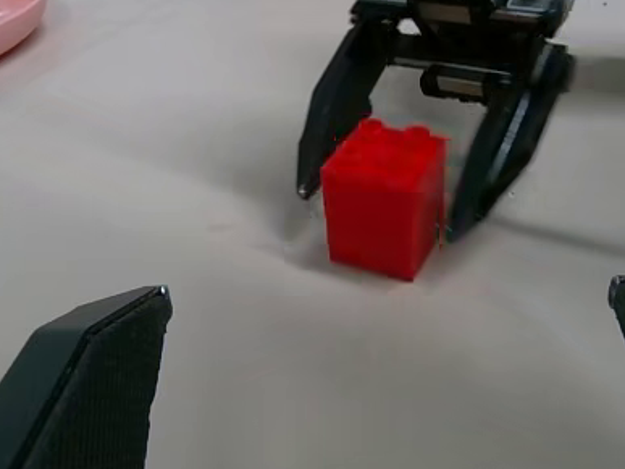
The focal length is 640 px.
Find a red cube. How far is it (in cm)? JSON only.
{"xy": [385, 177], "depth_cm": 19.1}
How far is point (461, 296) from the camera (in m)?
0.205
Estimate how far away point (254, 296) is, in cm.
21.1
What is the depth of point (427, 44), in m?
0.235
